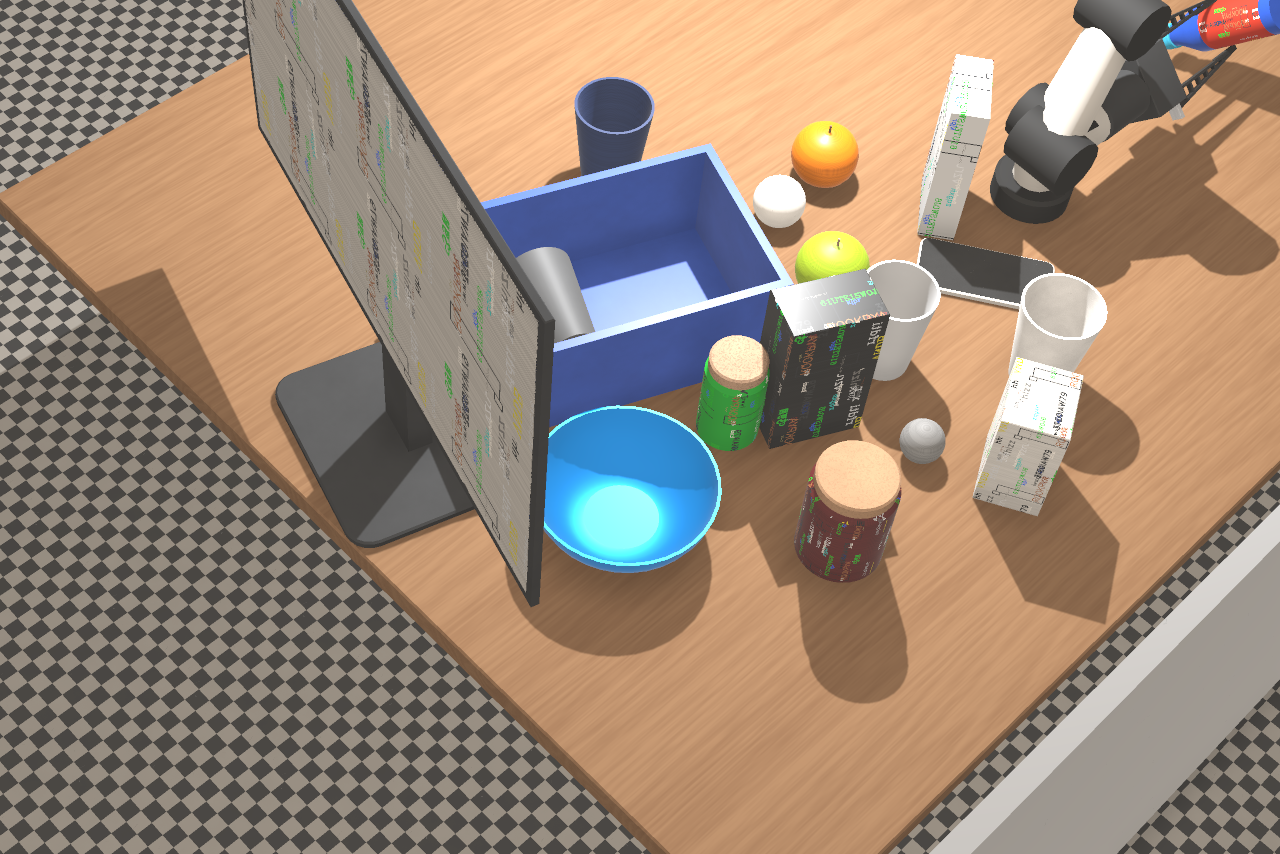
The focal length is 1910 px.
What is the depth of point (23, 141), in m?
2.905
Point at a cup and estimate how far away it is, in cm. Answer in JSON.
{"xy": [615, 115], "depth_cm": 206.0}
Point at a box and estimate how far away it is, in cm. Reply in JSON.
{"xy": [820, 356], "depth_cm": 179.0}
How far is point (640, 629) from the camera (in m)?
1.763
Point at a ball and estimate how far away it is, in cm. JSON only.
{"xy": [779, 201], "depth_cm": 202.4}
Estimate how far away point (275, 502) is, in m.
2.557
